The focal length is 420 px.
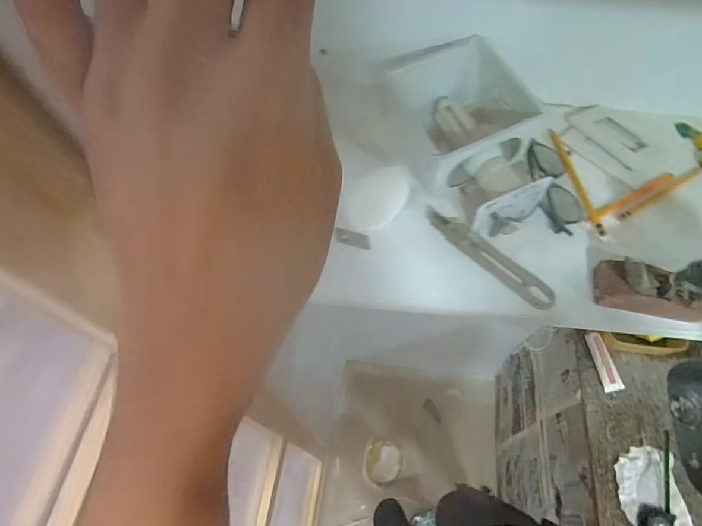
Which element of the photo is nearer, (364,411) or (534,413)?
(534,413)

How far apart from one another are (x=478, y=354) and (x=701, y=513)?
1.094 metres

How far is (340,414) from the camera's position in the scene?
1900mm

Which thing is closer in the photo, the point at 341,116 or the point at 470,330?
the point at 341,116

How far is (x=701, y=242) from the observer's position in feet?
1.544

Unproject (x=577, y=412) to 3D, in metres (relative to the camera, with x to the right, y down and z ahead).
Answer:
(0.567, 0.375, 0.985)

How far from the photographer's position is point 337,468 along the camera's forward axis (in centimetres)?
183.1

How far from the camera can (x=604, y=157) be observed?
0.509m

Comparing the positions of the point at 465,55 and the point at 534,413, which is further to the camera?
the point at 534,413

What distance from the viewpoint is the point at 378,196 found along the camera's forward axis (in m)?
0.475

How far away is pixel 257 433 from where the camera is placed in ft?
3.020

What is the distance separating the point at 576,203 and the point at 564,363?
822 millimetres

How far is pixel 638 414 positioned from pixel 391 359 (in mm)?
1168

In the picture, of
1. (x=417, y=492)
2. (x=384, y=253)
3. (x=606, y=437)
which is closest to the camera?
(x=384, y=253)

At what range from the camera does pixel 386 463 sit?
5.329 ft

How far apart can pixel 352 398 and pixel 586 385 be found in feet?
3.867

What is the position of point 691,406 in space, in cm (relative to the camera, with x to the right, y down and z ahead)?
(103.5, 43.9, 116.1)

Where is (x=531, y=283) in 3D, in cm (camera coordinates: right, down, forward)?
(19.4, 2.2, 42.9)

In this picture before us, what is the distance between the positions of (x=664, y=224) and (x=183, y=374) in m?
0.544

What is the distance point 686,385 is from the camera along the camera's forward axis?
1.191m

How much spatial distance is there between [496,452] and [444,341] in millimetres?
537

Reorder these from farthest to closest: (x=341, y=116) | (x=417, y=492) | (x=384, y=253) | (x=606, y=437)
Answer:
(x=417, y=492)
(x=606, y=437)
(x=341, y=116)
(x=384, y=253)

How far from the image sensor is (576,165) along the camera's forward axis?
512 millimetres
